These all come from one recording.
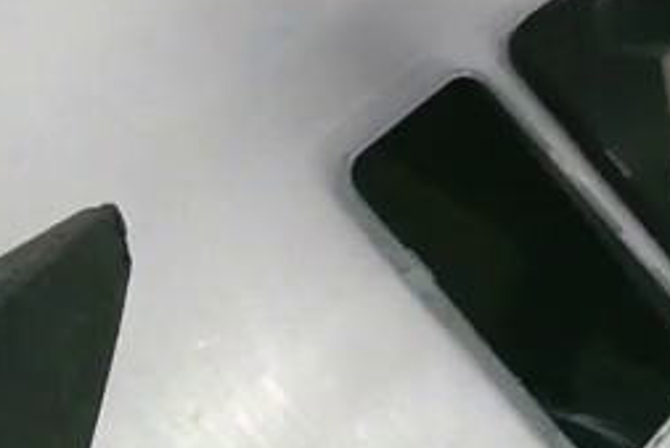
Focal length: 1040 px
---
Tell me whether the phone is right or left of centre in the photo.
Right.

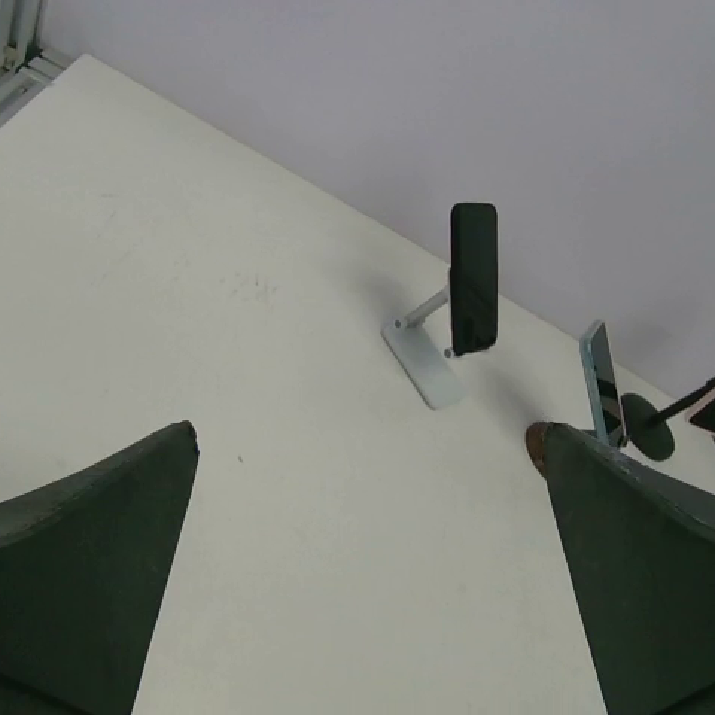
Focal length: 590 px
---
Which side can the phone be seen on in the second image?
Right.

